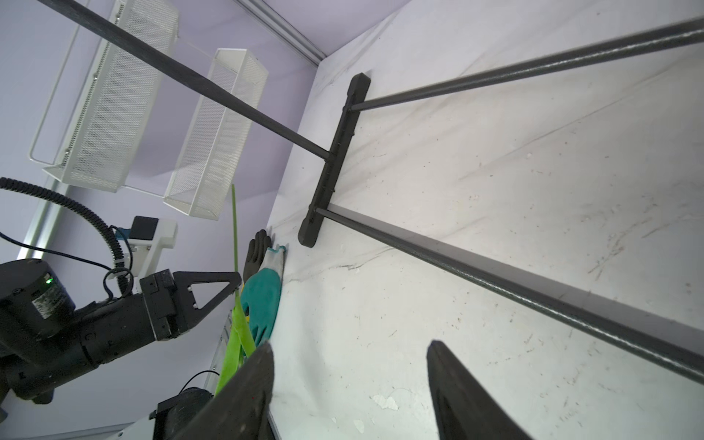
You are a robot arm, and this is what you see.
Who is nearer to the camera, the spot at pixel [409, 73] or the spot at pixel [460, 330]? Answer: the spot at pixel [460, 330]
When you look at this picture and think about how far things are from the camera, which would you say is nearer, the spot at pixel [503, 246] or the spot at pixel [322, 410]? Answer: the spot at pixel [503, 246]
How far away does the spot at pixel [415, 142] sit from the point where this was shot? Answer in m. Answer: approx. 0.332 meters
